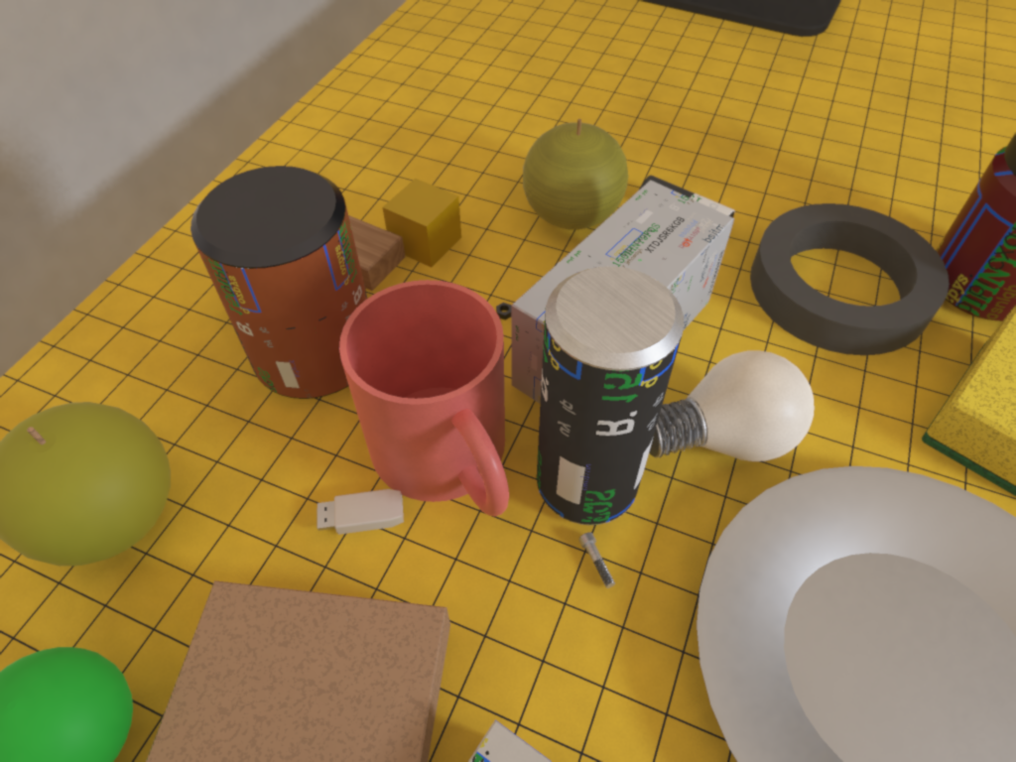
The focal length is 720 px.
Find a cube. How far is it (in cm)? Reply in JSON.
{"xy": [424, 220], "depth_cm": 45.4}
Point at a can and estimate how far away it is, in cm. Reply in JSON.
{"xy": [602, 389], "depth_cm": 27.0}
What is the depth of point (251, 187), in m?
0.356
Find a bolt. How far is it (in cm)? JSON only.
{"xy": [596, 558], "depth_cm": 34.7}
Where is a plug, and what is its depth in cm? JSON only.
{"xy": [361, 511], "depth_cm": 36.0}
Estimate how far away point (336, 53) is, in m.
0.845
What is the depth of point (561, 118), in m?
0.583
